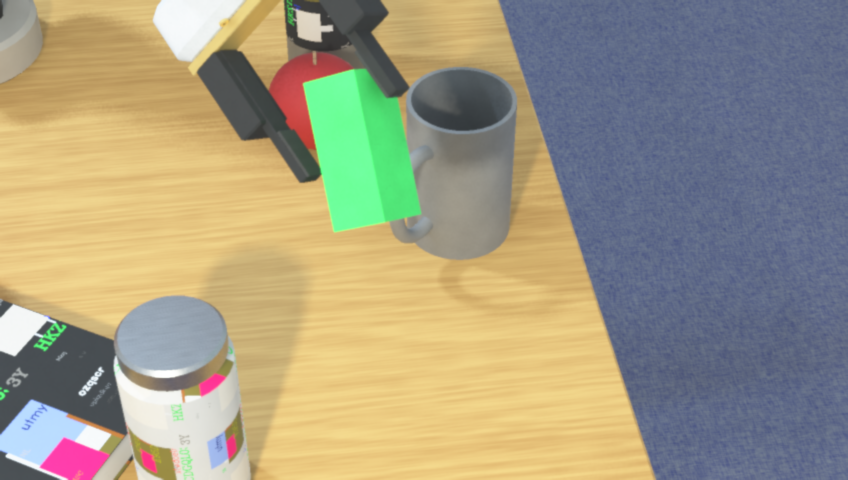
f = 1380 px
Operator: From where this photo was taken, how far away is the jar located at <181, 391>?
(a) 146.6 centimetres
(b) 69.7 centimetres
(c) 647.4 centimetres
(d) 308.0 centimetres
Robot: (b)
Operator: the depth at the spot at pixel <279, 133>?
(a) 64.8 centimetres
(b) 45.1 centimetres
Robot: (a)
Operator: Tell me if the mug located at <460, 162> is farther away than the spot at pixel <807, 180>.
(a) No
(b) Yes
Robot: (a)
Operator: How far into the scene is the block located at <361, 151>, counting from the camera?
(a) 18.4 centimetres
(b) 61.4 centimetres
(c) 33.7 centimetres
(d) 10.1 centimetres
Robot: (b)
Operator: Tell me how far into the scene the spot at pixel <180, 435> sits, measured from the camera.
(a) 71.3 centimetres
(b) 144.0 centimetres
Robot: (a)
Operator: i need the depth for the spot at pixel <533, 20>
(a) 269.3 centimetres
(b) 156.3 centimetres
(c) 799.4 centimetres
(d) 464.0 centimetres
Robot: (a)
Operator: How much distance separates the camera from the spot at pixel <742, 438>?
(a) 193.4 centimetres
(b) 401.7 centimetres
Robot: (a)
